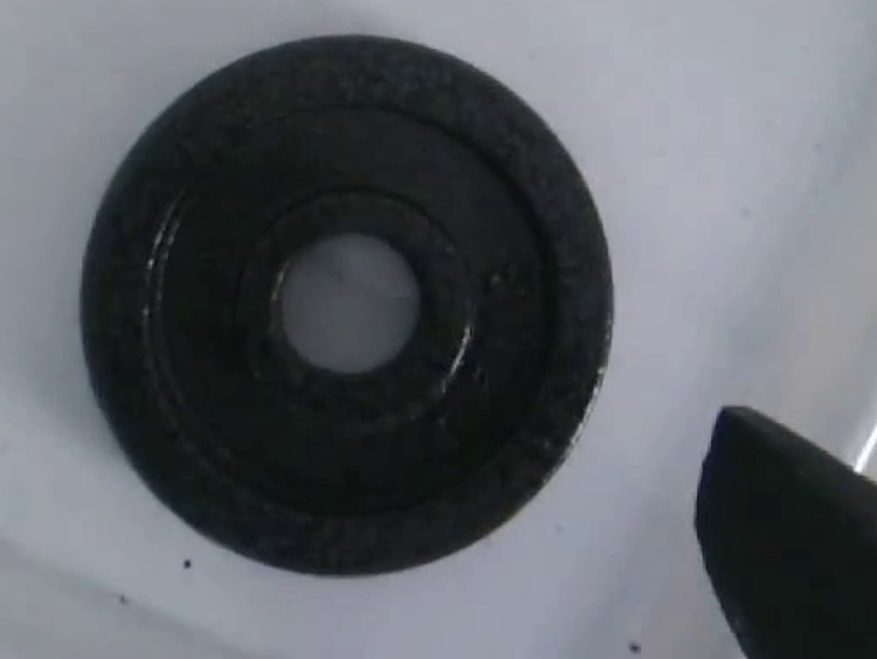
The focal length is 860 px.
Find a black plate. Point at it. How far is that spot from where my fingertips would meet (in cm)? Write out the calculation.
Where the fingertips would meet: pixel (355, 462), depth ≈ 12.0 cm
Black plate: pixel (346, 301), depth ≈ 16.1 cm
Ahead = object depth - fingertip depth = 16.1 - 12.0 = 4.1 cm
Right of the fingertips ≈ -0.2 cm
Down from the fingertips ≈ -1.9 cm
Total distance = √(ahead² + right² + down²) = √(4.1² + (-0.2)² + (-1.9)²) = 4.5 cm
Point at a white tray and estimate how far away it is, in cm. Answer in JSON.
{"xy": [13, 7], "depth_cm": 15.7}
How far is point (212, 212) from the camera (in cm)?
15.0
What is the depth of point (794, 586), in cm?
9.8
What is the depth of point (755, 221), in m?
0.170
